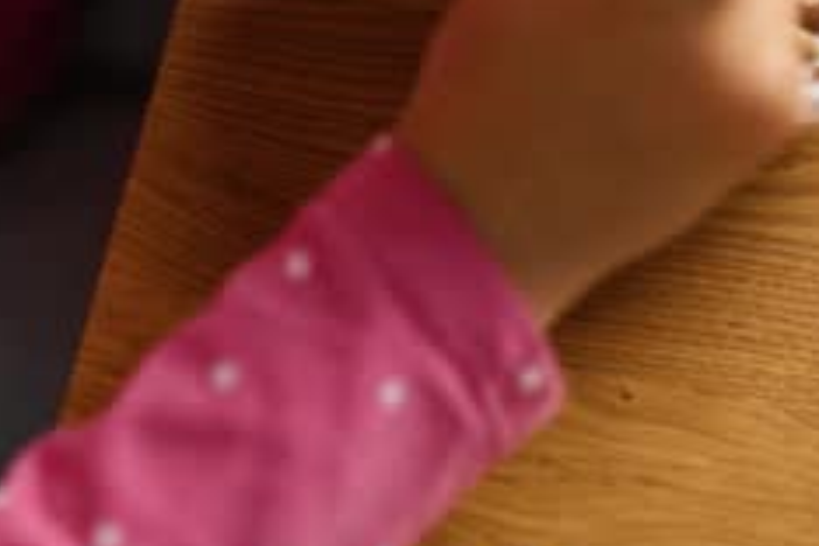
Question: Estimate depth: the sleeve cuff at (446, 288). (Unit: cm)
Answer: Roughly 58.1 centimeters.

Question: How far off is pixel (369, 208) from whoever took this picture in cm?
Answer: That's 58.7 centimeters.

Question: Tell me how far into the scene pixel (803, 274) sits, measured from the camera. (Unit: cm)
Answer: Maybe 63.8 centimeters.

Question: What's the distance between pixel (369, 208) and the sleeve cuff at (446, 288) in cm?
Answer: It comes to 2.3 centimeters.

Question: From the camera, how far is pixel (523, 22) in cm?
Answer: Depth: 57.9 centimeters.

Question: Taking depth into account, what's the distance between pixel (523, 22) and pixel (803, 274) in cm?
Answer: Looks like 10.4 centimeters.

Question: How far back from the lens is pixel (197, 78) in cm?
Answer: The depth is 66.1 centimeters.

